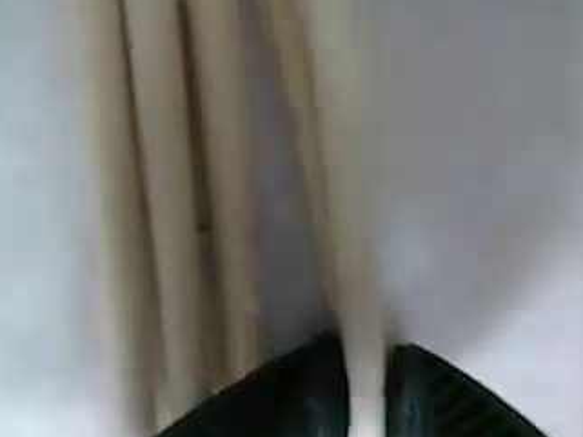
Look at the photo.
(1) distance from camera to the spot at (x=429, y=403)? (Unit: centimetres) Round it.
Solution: 11 cm
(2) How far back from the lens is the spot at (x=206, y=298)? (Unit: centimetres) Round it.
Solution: 11 cm
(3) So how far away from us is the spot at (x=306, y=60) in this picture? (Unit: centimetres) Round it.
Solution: 10 cm
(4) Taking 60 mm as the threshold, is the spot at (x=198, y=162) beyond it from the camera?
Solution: yes
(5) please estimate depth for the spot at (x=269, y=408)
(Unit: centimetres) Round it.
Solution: 11 cm
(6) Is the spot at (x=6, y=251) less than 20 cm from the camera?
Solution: yes
